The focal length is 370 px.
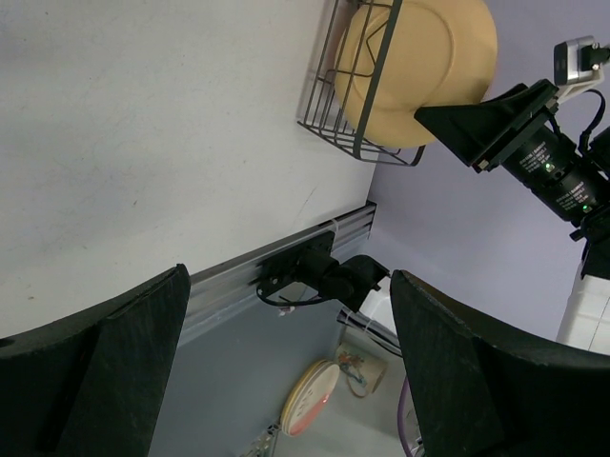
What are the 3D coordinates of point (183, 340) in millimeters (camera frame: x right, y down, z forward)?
(-158, 144, 490)

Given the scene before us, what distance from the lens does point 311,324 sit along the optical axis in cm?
83.2

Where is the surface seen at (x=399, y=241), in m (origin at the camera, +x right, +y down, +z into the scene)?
(0.222, 0.024, 0.860)

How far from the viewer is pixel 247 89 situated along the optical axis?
41.4 cm

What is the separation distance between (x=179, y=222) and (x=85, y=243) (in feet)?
0.33

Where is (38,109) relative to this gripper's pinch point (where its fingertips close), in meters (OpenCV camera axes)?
(-0.183, -0.104, 0.114)

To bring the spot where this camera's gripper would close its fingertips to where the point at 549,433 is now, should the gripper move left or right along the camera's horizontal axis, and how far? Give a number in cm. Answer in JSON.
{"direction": "right", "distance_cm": 4.4}

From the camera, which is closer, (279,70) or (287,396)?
(279,70)

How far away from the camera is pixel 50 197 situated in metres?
0.29

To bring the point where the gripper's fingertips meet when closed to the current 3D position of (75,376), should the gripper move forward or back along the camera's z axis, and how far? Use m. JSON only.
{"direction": "back", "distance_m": 0.072}

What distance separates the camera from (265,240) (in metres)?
0.56

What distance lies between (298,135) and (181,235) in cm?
21.8

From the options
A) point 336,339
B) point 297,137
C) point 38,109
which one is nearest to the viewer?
point 38,109

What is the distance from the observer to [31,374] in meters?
0.07

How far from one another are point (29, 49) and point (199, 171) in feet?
0.60

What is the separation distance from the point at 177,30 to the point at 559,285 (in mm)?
747

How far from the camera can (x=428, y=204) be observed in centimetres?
79.6

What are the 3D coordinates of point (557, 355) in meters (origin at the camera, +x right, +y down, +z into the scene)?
(0.045, 0.022, 0.066)

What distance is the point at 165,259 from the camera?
414mm

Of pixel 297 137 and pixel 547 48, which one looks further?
pixel 547 48

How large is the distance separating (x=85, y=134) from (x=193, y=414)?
1.526 feet

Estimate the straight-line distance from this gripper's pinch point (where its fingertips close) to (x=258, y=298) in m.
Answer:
0.47

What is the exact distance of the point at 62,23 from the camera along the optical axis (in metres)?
0.26

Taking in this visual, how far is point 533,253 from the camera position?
70.2cm

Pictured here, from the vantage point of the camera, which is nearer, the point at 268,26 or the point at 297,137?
the point at 268,26

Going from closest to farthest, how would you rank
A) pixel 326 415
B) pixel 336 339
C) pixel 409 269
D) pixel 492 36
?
pixel 492 36, pixel 409 269, pixel 336 339, pixel 326 415

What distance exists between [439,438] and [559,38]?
28.65 inches
